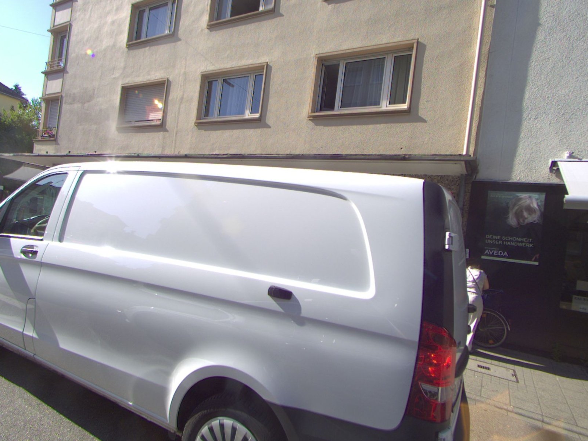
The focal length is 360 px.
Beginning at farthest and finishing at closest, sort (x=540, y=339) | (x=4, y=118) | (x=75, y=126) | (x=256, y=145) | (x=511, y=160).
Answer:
(x=4, y=118) → (x=75, y=126) → (x=256, y=145) → (x=511, y=160) → (x=540, y=339)

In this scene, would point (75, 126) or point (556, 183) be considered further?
point (75, 126)

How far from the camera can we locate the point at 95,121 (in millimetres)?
12824

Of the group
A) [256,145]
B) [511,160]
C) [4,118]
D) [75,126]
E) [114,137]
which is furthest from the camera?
[4,118]

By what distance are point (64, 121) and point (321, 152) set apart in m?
11.2

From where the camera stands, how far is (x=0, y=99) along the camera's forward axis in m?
38.8

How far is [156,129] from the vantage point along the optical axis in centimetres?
1128

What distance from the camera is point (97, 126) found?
41.8ft

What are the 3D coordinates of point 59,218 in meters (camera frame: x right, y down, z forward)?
(-1.83, -0.02, 2.72)

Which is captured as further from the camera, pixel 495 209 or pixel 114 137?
pixel 114 137

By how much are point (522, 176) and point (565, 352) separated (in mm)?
2884

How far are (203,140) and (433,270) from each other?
9.58 m

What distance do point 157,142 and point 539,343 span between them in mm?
10643

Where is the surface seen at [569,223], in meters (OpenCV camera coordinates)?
(4.50, 0.06, 6.20)

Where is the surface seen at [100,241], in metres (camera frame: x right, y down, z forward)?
(-1.36, 0.14, 2.46)

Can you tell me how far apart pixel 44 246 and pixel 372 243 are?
2489mm

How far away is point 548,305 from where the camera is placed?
20.5 feet

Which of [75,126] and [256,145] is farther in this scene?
[75,126]

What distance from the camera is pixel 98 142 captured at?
1266cm

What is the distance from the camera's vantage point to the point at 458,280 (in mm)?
1572

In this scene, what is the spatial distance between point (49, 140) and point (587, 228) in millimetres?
22087

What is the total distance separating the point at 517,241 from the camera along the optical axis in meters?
6.54

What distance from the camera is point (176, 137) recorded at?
10.8 metres
